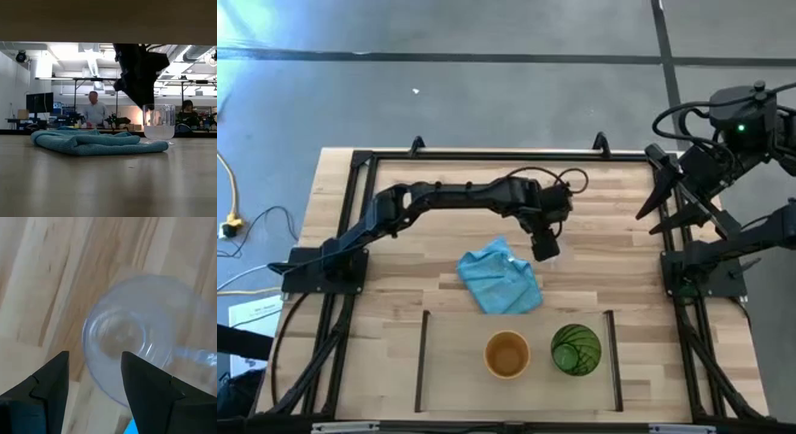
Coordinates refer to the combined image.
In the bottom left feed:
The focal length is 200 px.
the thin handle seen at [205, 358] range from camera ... 0.18 meters.
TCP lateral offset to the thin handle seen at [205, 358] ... Right: 0.11 meters.
